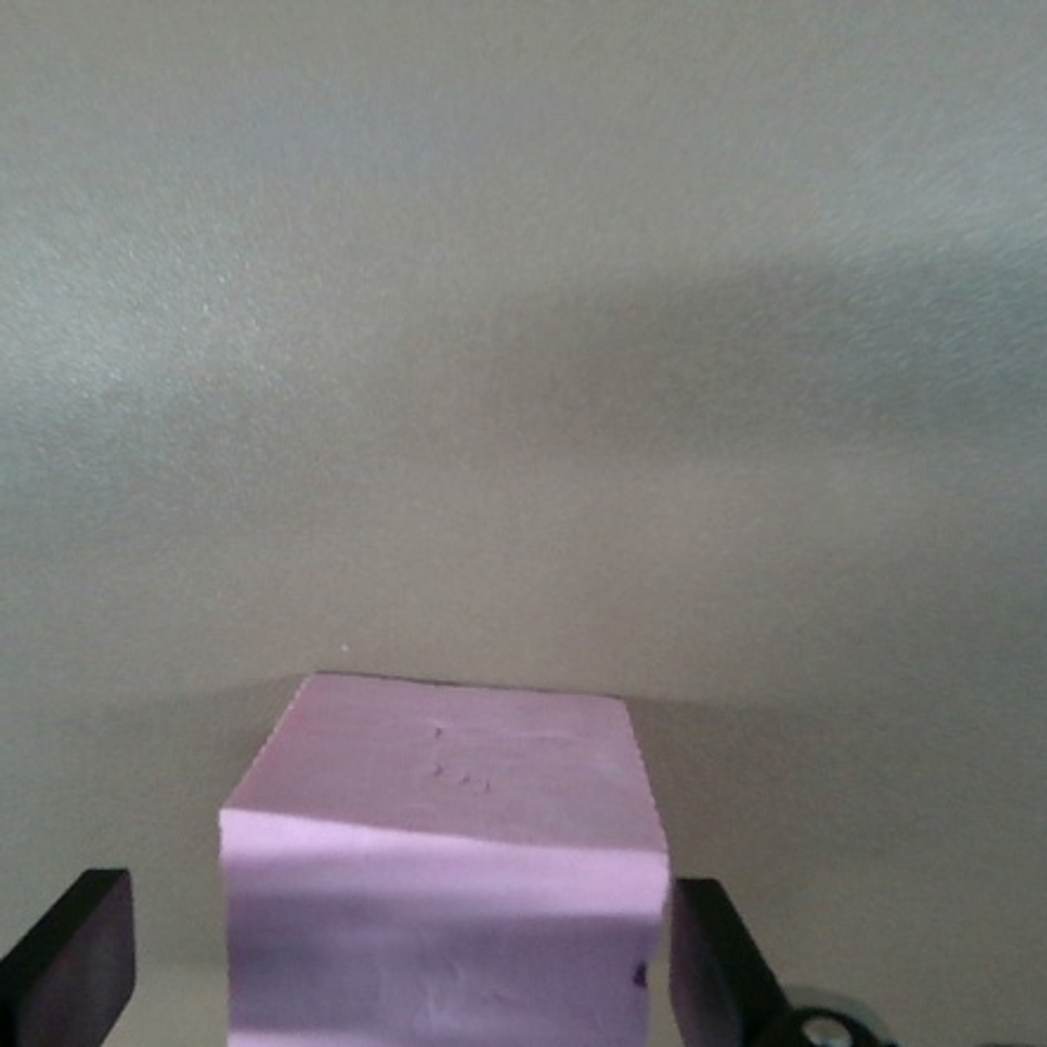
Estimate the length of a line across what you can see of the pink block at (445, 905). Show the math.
Physical span ~ 6.3 cm
Edges: (228, 905), (662, 905)
Span in the image = 662 - 228 = 434 px
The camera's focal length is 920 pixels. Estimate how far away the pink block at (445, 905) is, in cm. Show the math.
Depth = focal length * physical span / span in the image = 920 * 6.3 / 434 = 13.4 cm
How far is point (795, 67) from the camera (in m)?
0.153
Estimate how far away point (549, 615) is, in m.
0.180
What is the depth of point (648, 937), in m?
0.130
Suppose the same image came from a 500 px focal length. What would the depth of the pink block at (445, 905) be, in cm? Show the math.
Depth = focal length * physical span / span in the image = 500 * 6.3 / 434 = 7.3 cm
